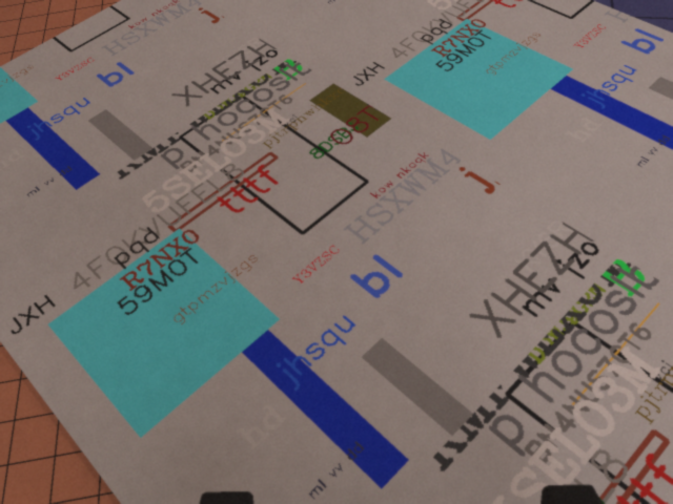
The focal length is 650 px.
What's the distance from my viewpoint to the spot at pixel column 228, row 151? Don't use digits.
twenty centimetres
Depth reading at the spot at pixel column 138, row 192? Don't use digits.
nineteen centimetres
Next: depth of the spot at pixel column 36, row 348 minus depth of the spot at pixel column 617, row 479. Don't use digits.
three centimetres
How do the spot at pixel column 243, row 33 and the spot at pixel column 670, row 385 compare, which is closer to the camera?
the spot at pixel column 670, row 385
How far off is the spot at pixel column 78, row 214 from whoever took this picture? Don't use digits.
nineteen centimetres
